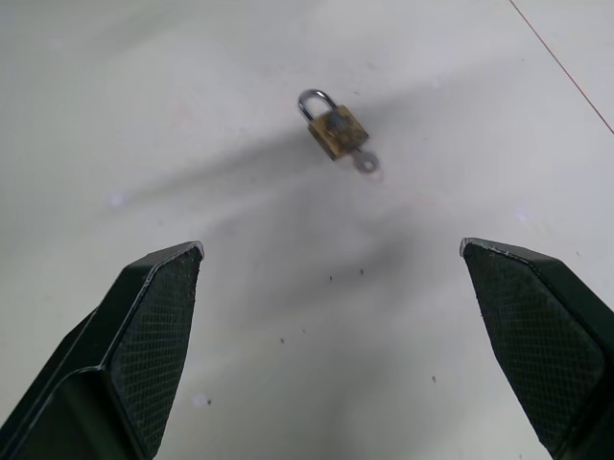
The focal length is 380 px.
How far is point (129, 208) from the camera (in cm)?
17.4
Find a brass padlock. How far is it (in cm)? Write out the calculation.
Position in the image: (338, 131)
Endpoints: (321, 144), (355, 119)
Size in the image = √((355 − 321)² + (144 − 119)²) = 42 px
Actual size ≈ 2.2 cm
Distance from the camera = focal length × actual size / size in the image = 380 × 2.2 / 42 = 19.9 cm
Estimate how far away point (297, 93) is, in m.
0.206
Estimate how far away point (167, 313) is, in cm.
7.7
